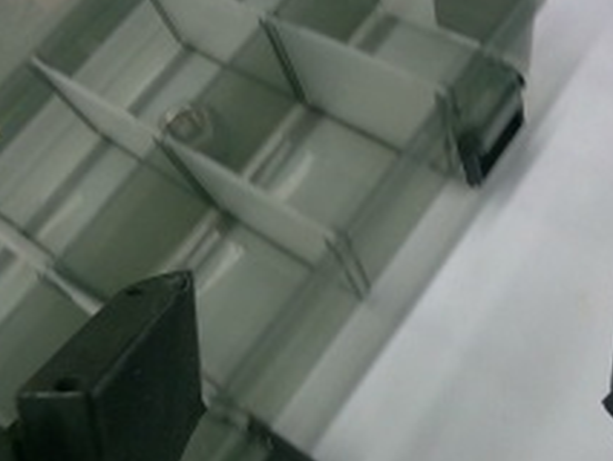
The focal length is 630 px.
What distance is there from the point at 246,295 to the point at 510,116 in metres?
0.10

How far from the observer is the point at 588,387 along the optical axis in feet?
0.52

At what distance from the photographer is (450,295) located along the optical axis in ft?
0.59

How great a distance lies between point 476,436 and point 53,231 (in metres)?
0.16

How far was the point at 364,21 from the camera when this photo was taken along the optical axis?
0.754 ft

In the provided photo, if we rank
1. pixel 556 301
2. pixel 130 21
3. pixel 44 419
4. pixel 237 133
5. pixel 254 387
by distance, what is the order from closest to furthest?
1. pixel 44 419
2. pixel 254 387
3. pixel 556 301
4. pixel 237 133
5. pixel 130 21

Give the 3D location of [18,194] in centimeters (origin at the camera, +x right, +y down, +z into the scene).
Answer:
(-10.6, -1.3, 24.2)

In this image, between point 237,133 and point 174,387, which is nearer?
point 174,387

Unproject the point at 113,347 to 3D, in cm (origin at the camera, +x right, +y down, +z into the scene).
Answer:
(-2.2, 1.3, 7.3)

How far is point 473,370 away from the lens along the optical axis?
0.17 metres

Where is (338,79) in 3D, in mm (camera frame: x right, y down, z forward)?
(10, -45, 192)

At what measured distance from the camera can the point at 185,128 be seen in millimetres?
187

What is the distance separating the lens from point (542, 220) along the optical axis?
0.18 m

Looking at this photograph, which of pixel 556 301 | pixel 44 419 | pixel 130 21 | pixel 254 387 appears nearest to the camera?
pixel 44 419

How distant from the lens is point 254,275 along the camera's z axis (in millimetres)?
200

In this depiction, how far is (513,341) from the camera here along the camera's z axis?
0.17 meters

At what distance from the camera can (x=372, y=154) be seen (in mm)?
208

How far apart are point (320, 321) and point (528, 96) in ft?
0.34

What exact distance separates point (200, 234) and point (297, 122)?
52mm

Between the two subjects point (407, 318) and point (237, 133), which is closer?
point (407, 318)

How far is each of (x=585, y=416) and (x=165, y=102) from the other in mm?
181

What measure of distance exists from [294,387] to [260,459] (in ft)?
0.09
